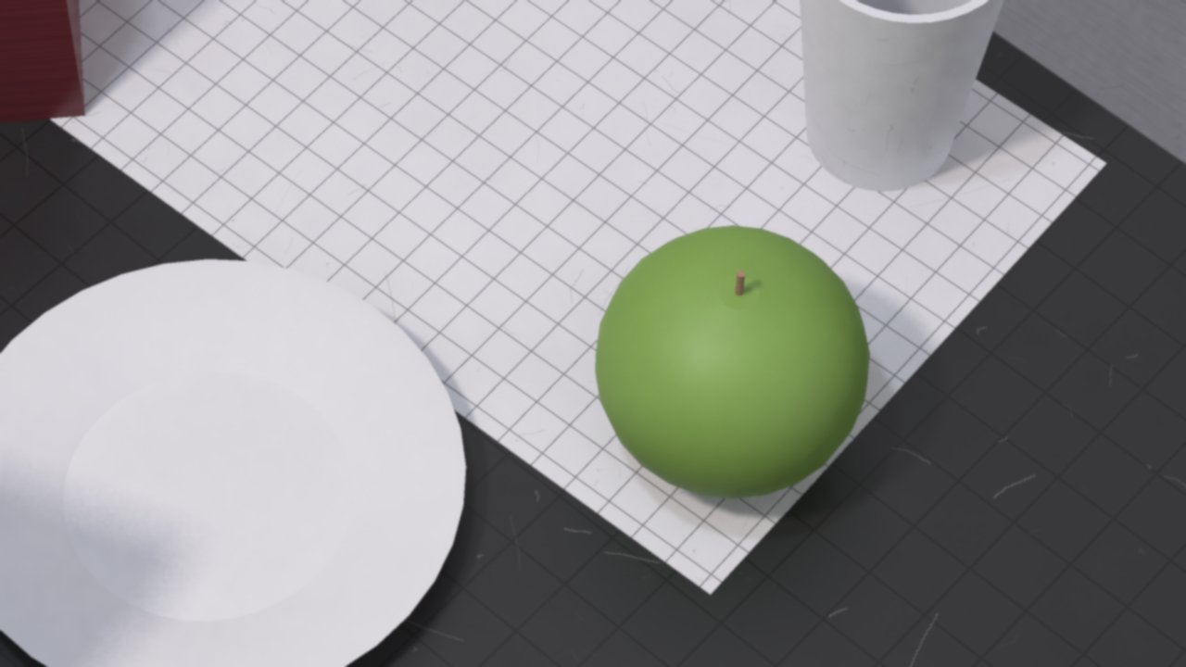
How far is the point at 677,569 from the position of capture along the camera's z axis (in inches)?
44.17

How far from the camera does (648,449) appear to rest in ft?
3.60

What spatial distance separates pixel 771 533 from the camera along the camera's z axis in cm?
113.0

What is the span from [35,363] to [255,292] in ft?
0.24

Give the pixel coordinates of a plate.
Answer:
(220, 472)

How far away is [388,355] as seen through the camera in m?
1.15

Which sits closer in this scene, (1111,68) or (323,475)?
(323,475)

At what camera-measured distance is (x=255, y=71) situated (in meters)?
1.22

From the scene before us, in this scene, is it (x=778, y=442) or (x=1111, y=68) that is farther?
(x=1111, y=68)

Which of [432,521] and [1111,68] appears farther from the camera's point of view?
[1111,68]

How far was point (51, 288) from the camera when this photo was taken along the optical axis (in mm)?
1173

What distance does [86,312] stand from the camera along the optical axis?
45.31 inches

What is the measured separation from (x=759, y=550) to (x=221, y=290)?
18.9cm

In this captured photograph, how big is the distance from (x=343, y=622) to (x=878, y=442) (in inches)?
7.12

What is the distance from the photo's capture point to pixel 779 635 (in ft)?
3.65

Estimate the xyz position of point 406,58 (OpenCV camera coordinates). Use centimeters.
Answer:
(-6.3, -9.2, 122.6)

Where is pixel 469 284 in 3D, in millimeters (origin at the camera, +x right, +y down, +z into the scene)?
(-40, -16, 1177)

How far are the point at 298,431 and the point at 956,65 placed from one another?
0.770ft
